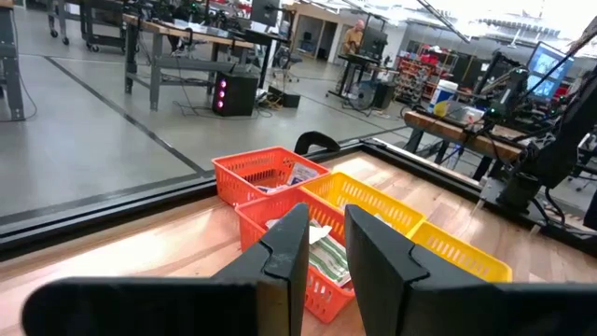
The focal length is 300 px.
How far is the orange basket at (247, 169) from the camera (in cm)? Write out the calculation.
Real size ≈ 16.3 cm
Opposite edges: (216, 183), (315, 163)
Size in the image = √((315 - 216)² + (183 - 163)²) = 101 px
Distance from the camera = focal length · real size / size in the image = 300 · 16.3 / 101 = 48.4 cm
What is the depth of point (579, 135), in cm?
53.3
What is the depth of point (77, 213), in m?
0.330
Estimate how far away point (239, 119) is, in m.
2.959
